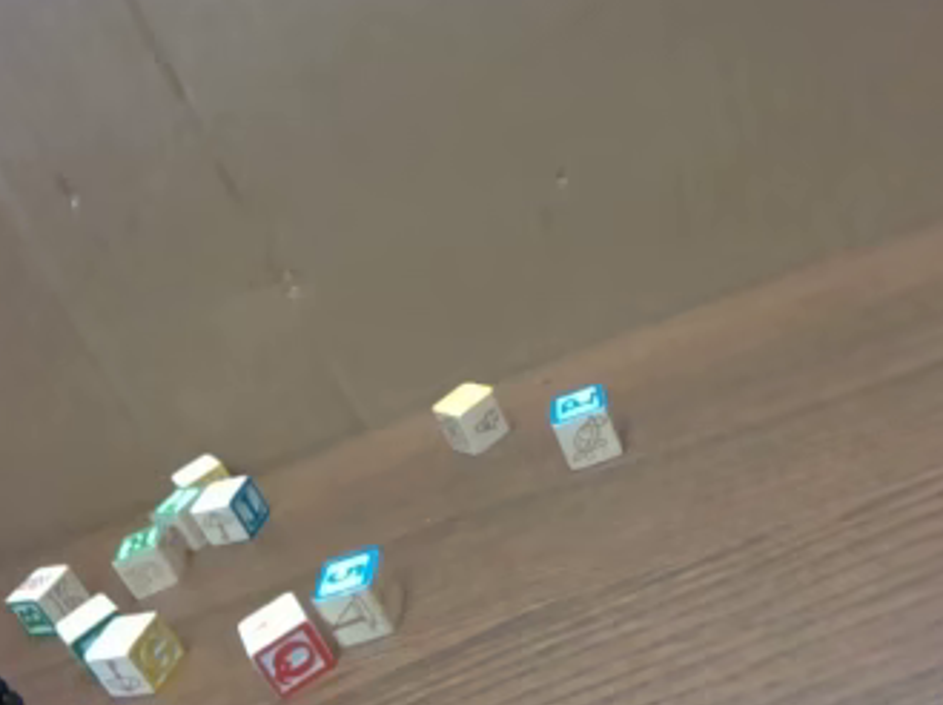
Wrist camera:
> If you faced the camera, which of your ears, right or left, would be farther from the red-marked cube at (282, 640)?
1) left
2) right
1
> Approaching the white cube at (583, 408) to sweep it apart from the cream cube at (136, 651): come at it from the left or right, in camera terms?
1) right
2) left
2
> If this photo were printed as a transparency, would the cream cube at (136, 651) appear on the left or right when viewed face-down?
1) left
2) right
2
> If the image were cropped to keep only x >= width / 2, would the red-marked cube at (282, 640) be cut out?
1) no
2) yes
2
